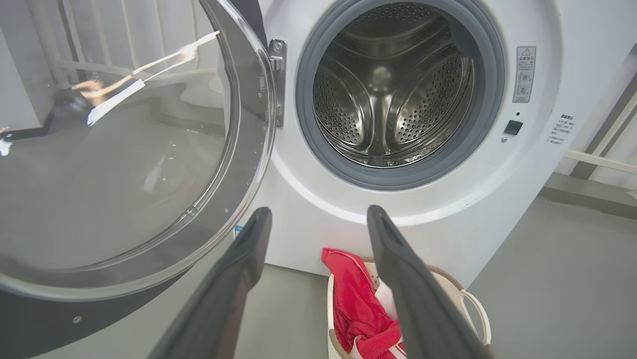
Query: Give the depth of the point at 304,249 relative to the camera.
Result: 657 mm.
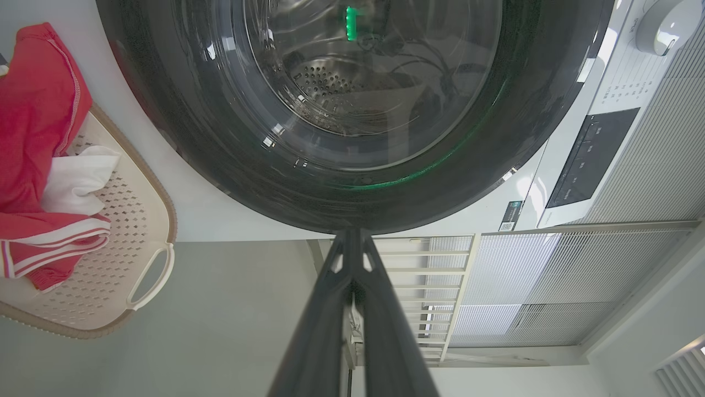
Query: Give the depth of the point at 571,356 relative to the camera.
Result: 2536 mm.
